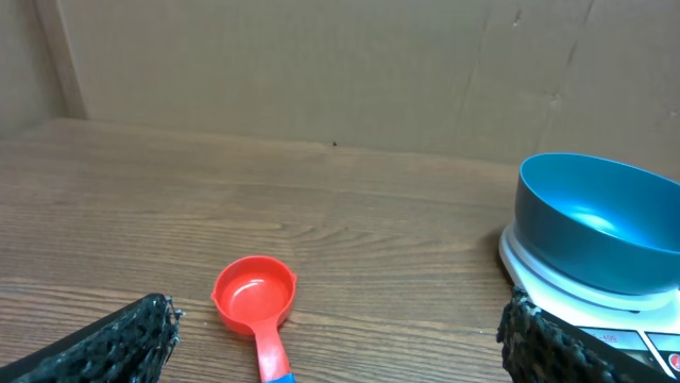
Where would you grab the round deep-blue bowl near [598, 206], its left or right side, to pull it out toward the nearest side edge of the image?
right
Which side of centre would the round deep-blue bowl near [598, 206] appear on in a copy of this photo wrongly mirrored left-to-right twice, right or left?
right
